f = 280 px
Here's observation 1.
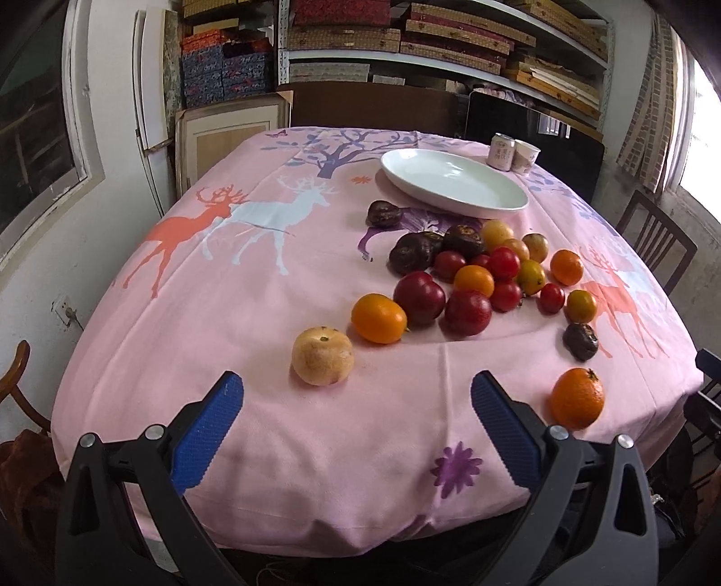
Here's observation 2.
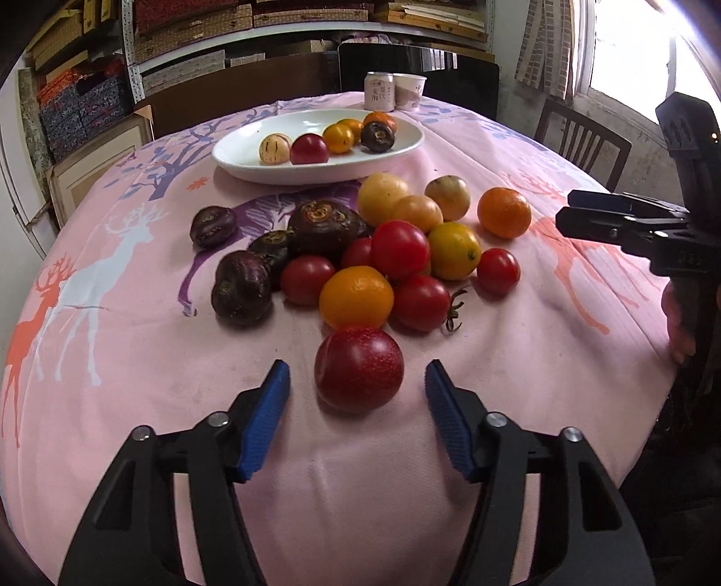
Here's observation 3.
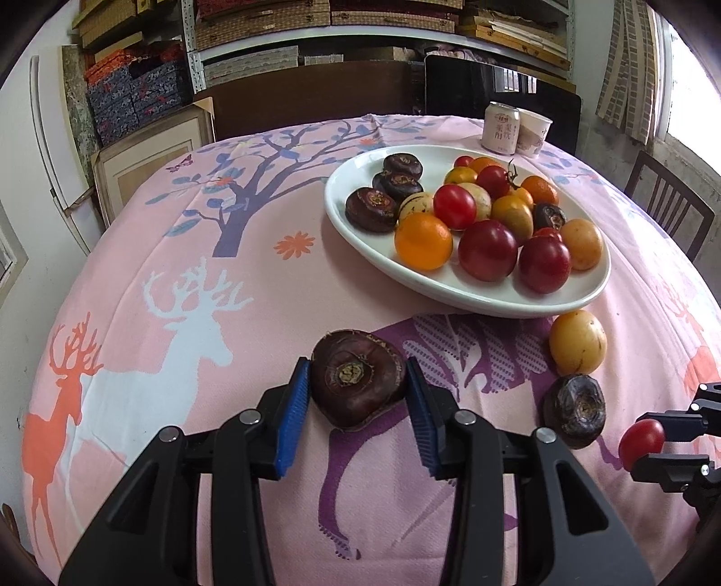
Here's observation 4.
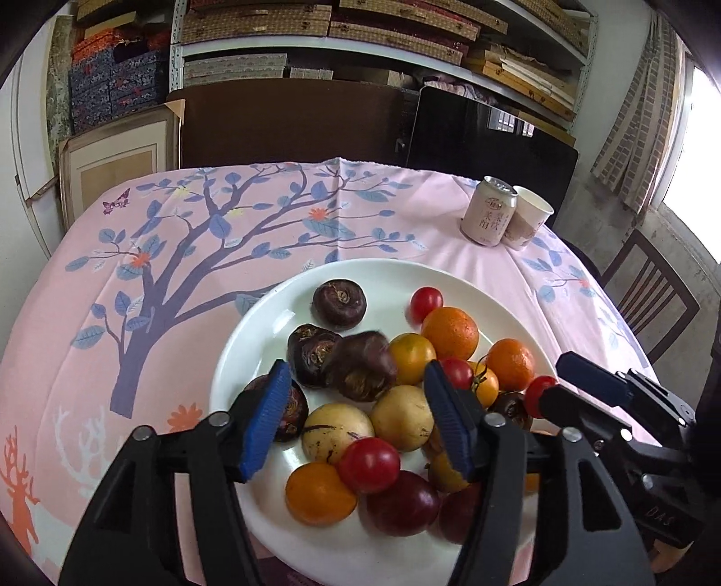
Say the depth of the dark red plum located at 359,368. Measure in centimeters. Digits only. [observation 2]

10.1

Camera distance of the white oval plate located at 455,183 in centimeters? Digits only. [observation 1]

44.5

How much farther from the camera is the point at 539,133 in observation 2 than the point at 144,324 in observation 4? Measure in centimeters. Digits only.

50.9

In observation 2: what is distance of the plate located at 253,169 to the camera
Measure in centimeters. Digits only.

21.4

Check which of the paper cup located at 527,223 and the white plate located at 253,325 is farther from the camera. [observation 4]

paper cup

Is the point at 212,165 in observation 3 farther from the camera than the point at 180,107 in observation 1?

no

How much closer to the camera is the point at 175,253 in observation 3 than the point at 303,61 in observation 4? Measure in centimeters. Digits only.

55.1

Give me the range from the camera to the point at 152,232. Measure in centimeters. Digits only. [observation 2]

21.7

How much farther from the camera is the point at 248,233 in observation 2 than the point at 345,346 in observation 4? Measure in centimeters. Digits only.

5.2

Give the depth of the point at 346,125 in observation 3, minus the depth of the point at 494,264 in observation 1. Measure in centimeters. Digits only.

21.8

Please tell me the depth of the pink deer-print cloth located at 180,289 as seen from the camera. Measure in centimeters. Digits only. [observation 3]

18.5

